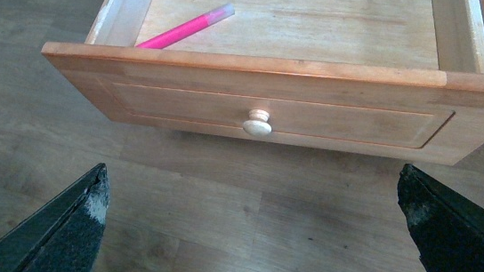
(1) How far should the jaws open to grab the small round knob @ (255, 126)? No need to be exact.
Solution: Approximately 2 cm.
